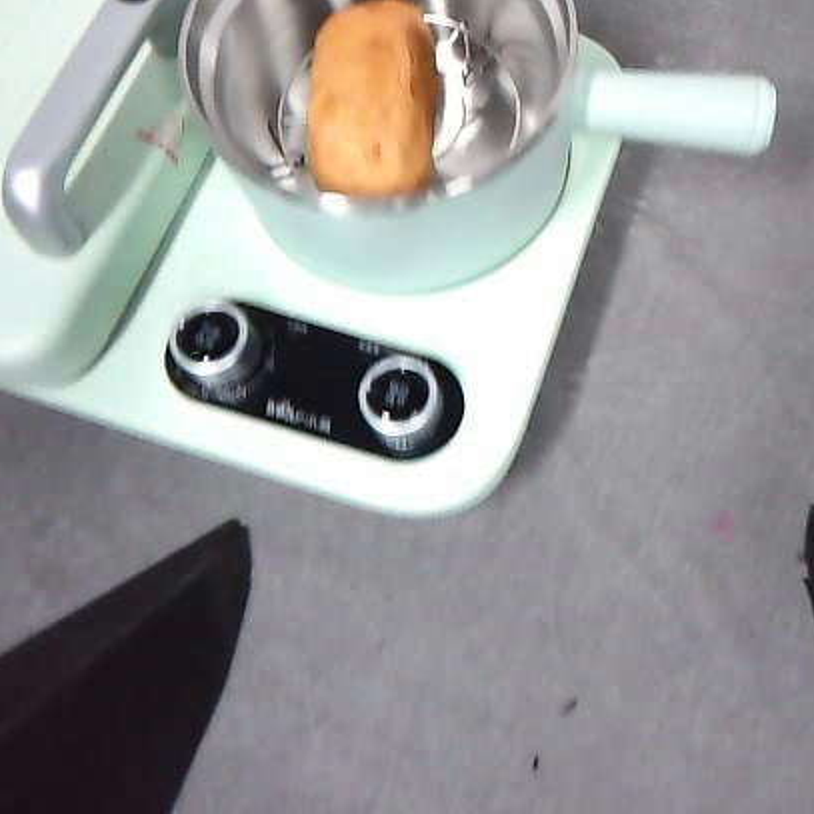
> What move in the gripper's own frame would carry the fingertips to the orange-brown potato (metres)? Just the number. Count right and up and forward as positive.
(-0.058, 0.037, 0.253)
